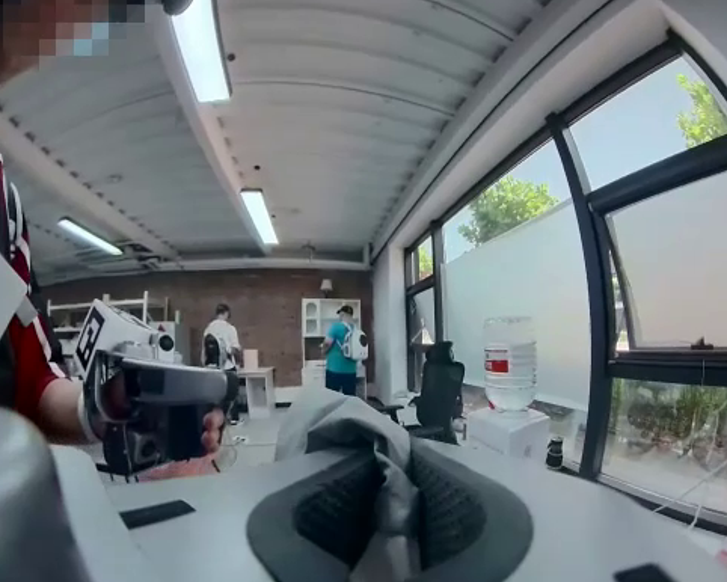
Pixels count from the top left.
The camera sees the point at [543, 245] at a depth of 136 cm.
As for the point at [328, 136] and the point at [320, 246], the farther away is the point at [320, 246].
The Euclidean distance from the point at [254, 181] to the point at [328, 136] measures 114 cm.
The camera's distance to the point at [186, 321] comes out to 415 cm.
The distance between the lens and the point at [254, 181] is 260 cm.
The straight-line distance between the point at [186, 321] and the point at [320, 246] is 318 cm.
The point at [279, 400] sits 420 cm from the camera.
Between the point at [493, 364] and the point at [279, 400], the distance is 443 cm.
